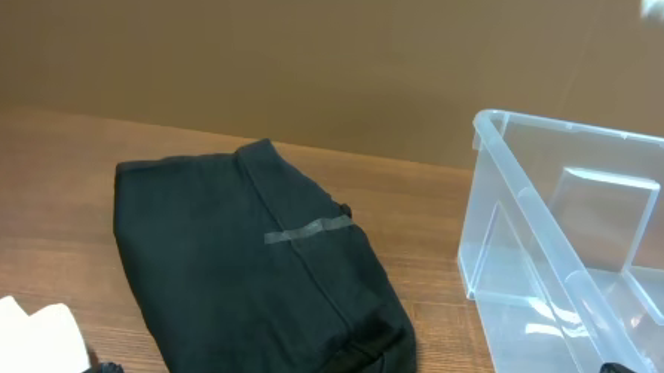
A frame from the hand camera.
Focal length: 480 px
Q: quick q: the point at (x=381, y=149) farther from cam than the point at (x=401, y=339)? (yes/no)
A: Yes.
Q: Between the point at (x=300, y=330) and the point at (x=458, y=268), which is nearer the lens?
A: The point at (x=300, y=330).
Q: Work out how far the point at (x=300, y=330) is from the point at (x=401, y=339).
A: 2.7 inches.
Q: what's the real distance the point at (x=642, y=336) to the point at (x=458, y=268)
A: 6.2 inches.
Q: How far do you reckon the point at (x=381, y=149) is from the point at (x=354, y=103)?
A: 2.8 inches.
